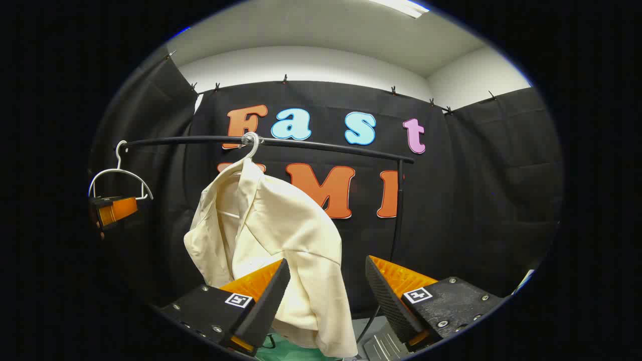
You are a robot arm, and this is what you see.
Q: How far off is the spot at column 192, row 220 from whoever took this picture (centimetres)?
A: Seen from the camera, the spot at column 192, row 220 lies at a depth of 82.3 centimetres.
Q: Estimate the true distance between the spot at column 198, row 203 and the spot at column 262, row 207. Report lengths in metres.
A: Measured point to point, the spot at column 198, row 203 and the spot at column 262, row 207 are 0.947 metres apart.
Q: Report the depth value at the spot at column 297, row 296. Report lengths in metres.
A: The estimated depth of the spot at column 297, row 296 from the camera is 0.212 metres.
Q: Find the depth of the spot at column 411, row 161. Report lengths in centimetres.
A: From the viewpoint of this photo, the spot at column 411, row 161 is 46.2 centimetres away.
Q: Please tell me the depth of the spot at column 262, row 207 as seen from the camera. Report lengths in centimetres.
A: The spot at column 262, row 207 has a depth from the camera of 26.9 centimetres.
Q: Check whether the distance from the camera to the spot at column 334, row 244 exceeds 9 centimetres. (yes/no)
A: Yes
